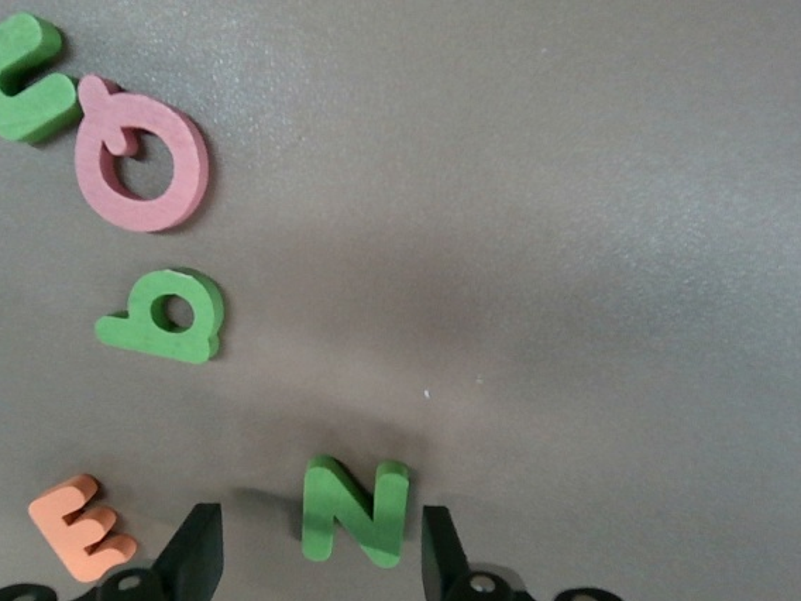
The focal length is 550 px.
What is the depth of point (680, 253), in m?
0.138
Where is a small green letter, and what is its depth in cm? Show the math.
Pixel: (332, 494)
Edges: (303, 506), (404, 516)
Span in the image = √((404 − 303)² + (516 − 506)²) = 101 px
Actual span ≈ 2.9 cm
Depth = focal length × actual span ÷ span in the image = 550 × 2.9 ÷ 101 = 15.8 cm
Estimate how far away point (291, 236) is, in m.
0.144
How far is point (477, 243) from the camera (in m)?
0.141
